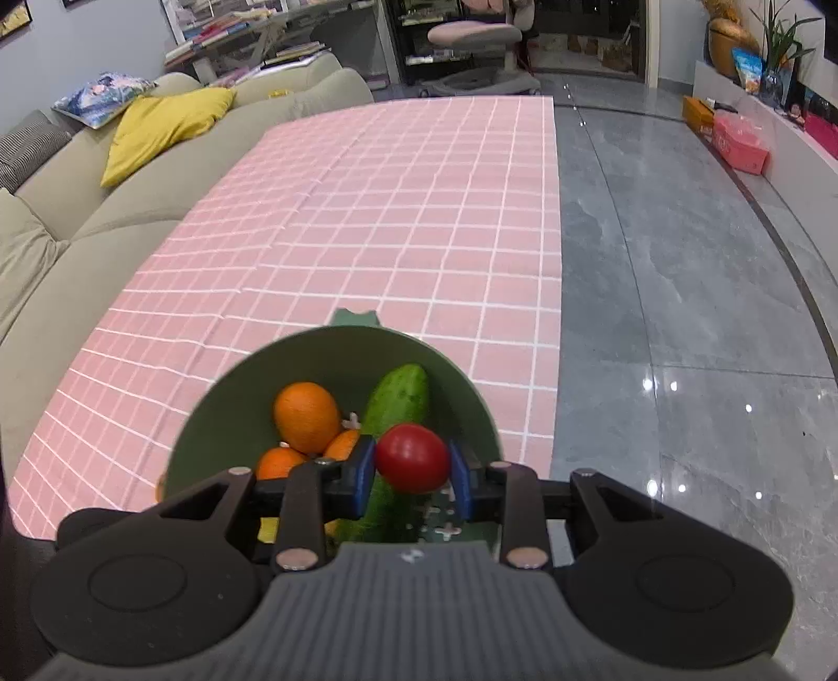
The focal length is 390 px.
Q: For a two-finger grasp, how wide is the red tomato? Answer in centimetres. Number only.
A: 3
Q: Of the yellow cushion @ column 152, row 123 and the red tomato, which sits deeper in the scene?
A: yellow cushion
